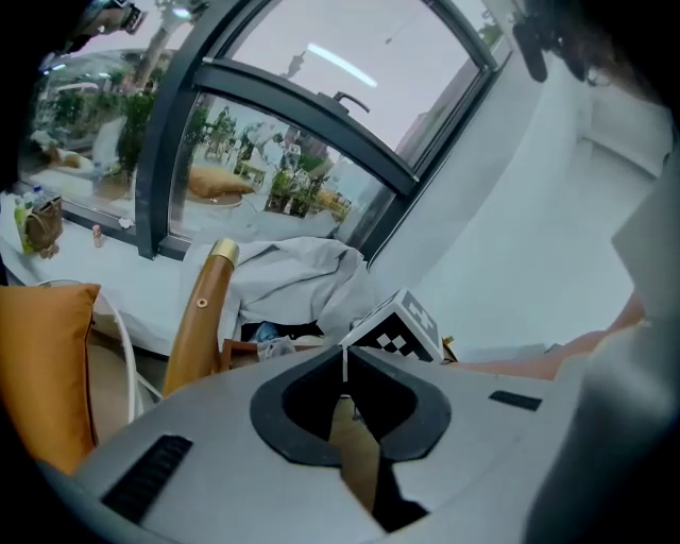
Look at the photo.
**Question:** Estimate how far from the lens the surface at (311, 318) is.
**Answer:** 46.5 centimetres

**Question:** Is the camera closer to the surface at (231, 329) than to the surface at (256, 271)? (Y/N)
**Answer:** Y

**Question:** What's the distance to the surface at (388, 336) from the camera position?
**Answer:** 11.8 centimetres

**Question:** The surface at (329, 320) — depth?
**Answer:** 46.6 centimetres

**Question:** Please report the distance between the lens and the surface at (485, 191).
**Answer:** 37.5 centimetres

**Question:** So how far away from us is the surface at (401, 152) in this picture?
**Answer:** 51.7 centimetres

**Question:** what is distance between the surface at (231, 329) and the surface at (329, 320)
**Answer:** 28.8 centimetres

